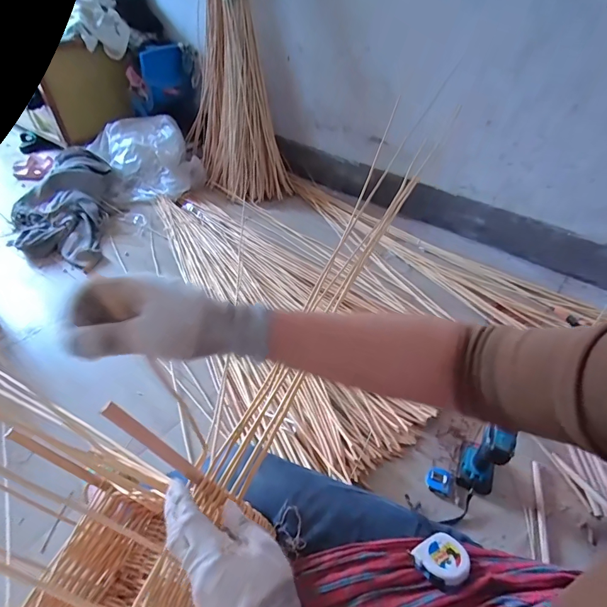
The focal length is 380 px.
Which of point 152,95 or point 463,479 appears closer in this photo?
point 463,479

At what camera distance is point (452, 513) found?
2.702 ft

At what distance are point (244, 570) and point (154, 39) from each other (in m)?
2.20

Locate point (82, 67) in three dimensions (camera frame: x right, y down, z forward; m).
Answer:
(-1.005, -1.074, 1.718)

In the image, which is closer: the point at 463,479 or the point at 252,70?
the point at 463,479

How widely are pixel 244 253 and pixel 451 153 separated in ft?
2.68

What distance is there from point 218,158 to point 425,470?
1424 mm

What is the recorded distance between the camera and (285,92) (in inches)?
62.05

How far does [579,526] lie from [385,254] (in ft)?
3.16

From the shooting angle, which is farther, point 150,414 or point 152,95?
point 152,95

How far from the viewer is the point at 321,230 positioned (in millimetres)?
1560

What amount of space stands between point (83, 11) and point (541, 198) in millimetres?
2004

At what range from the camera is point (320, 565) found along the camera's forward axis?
0.44 metres

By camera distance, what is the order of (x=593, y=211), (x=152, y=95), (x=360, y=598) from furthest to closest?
(x=152, y=95)
(x=593, y=211)
(x=360, y=598)

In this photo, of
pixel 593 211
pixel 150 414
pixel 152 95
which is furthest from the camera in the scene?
pixel 152 95

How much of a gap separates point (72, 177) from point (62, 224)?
10.94 inches

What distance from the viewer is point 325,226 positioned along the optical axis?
1.58 m

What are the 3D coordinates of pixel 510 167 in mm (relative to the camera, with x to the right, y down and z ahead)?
(700, -459, 1280)

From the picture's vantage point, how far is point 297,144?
1.75 metres

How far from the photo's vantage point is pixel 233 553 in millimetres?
333

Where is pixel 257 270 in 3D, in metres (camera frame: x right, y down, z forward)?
(-0.162, -0.118, 1.346)

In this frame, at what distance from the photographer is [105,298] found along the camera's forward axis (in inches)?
11.58

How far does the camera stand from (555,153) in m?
1.16
